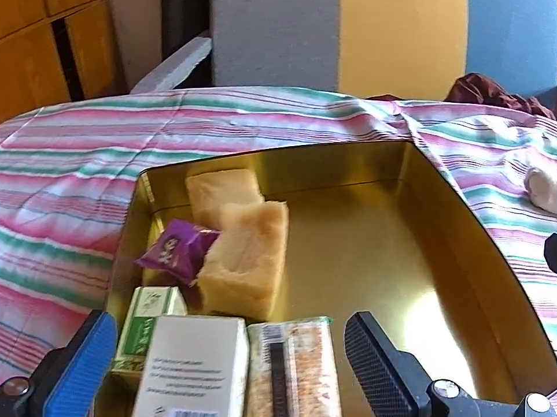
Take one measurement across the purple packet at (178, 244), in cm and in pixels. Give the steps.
True size ≈ 4.6 cm
Edges: (164, 272), (190, 222)
Apparent size = √((190 − 164)² + (272 − 222)²) = 56 px
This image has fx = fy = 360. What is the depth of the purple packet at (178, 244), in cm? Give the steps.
Depth = focal length × true size ÷ apparent size = 360 × 4.6 ÷ 56 = 29.6 cm
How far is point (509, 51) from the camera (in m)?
0.708
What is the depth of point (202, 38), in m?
0.969
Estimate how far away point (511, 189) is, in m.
0.331
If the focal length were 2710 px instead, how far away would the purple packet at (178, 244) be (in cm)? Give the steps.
Depth = focal length × true size ÷ apparent size = 2710 × 4.6 ÷ 56 = 222.6 cm
